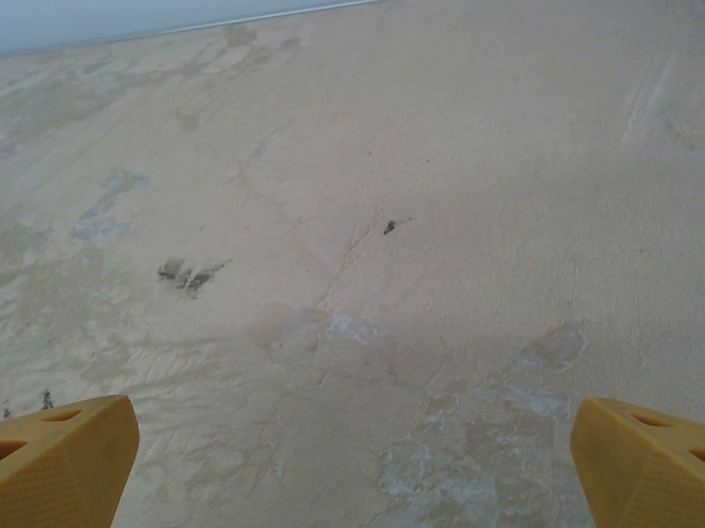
I want to know how far the spot at (529, 344) is from the camera. [metres]
Answer:
0.16
For this image, is the camera closer to the spot at (572, 72) or not, when compared with the spot at (33, 290)? Return a boolean.
Answer:
False
Estimate depth: the spot at (172, 495). [metres]
Answer:
0.15
What distance separates the spot at (33, 290) from the spot at (529, 344), in metres?
Answer:
0.23
Looking at this photo, what's the depth of the spot at (377, 461), in metres?
Answer:
0.14
